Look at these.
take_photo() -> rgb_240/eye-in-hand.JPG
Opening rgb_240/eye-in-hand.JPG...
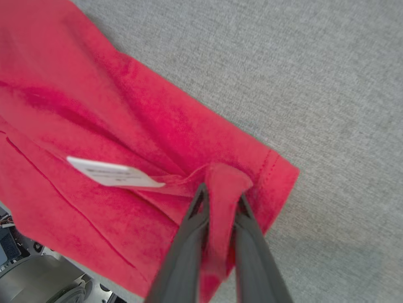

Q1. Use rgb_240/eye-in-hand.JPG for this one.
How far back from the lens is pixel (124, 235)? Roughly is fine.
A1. roughly 12cm

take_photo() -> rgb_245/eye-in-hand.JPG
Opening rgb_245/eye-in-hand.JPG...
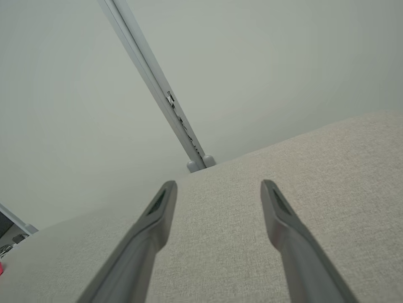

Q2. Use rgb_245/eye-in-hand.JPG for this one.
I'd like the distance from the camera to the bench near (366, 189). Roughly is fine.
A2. roughly 23cm

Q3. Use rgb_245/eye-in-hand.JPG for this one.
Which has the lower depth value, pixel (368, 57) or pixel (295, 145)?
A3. pixel (295, 145)

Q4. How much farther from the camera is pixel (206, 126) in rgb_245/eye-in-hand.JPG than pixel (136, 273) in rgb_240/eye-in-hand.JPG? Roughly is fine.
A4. 62cm

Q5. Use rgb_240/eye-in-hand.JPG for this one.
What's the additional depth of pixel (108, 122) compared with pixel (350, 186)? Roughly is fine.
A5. roughly 2cm

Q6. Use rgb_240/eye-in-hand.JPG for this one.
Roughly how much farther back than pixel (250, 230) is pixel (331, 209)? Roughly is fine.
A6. roughly 3cm

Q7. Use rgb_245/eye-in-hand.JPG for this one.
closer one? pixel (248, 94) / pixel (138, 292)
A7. pixel (138, 292)

